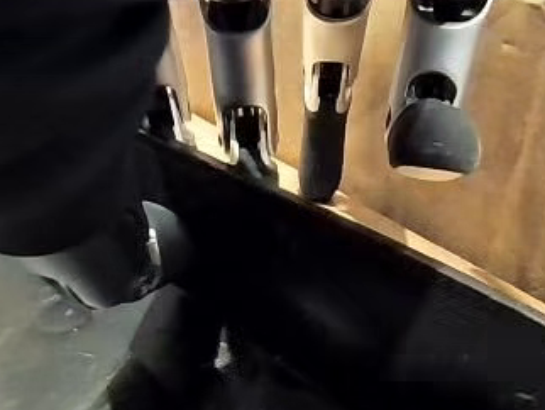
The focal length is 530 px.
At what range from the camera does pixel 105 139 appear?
0.069m

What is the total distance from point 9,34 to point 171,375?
10.8 cm

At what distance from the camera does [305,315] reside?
12.7 centimetres

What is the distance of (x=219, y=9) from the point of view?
12.8cm

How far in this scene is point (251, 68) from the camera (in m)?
0.139

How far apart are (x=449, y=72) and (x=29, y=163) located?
88 millimetres

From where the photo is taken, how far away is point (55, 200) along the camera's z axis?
0.239 ft

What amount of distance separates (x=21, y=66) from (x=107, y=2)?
0.010m

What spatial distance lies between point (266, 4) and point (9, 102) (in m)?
0.090

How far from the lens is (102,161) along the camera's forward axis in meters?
0.072

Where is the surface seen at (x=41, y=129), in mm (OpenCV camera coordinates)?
(-25, -8, 60)

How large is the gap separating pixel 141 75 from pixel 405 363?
8.2 cm

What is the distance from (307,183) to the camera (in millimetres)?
143

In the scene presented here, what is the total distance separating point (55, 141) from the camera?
62 mm

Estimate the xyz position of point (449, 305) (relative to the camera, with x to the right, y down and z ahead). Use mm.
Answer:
(35, 20, 104)

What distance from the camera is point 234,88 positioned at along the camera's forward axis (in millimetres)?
141

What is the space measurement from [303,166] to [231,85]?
0.028 meters

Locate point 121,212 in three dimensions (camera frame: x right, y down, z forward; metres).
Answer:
(-0.026, 0.001, 0.092)
